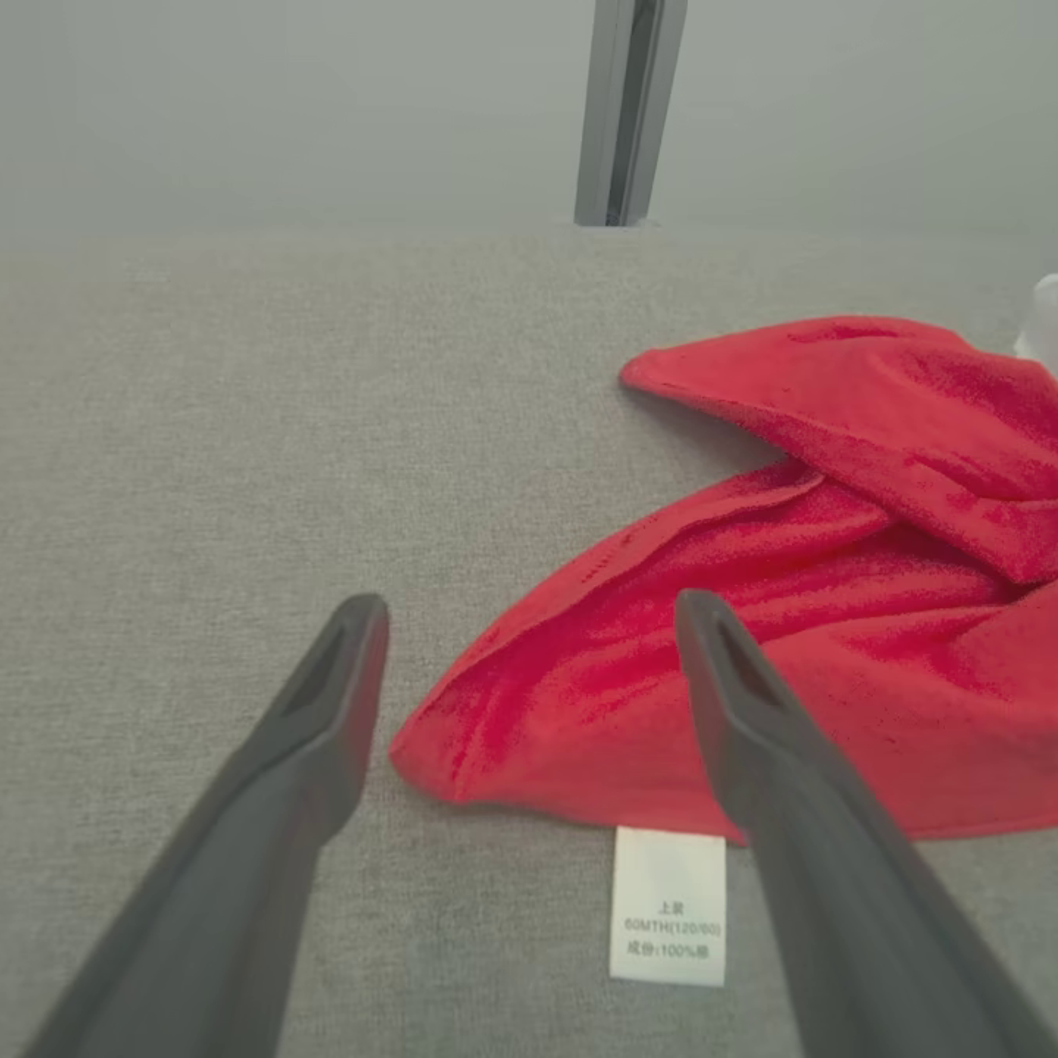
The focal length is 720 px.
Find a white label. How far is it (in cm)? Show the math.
Pixel: (667, 869)
Edges: (613, 903), (725, 910)
Span in the image = sqrt((725 - 613)^2 + (910 - 903)^2) = 112 px
True span ≈ 2.6 cm
Distance from the camera = focal length * true span / span in the image = 720 * 2.6 / 112 = 16.7 cm
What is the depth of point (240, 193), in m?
0.614
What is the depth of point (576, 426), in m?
0.264
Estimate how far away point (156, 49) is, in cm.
52.6
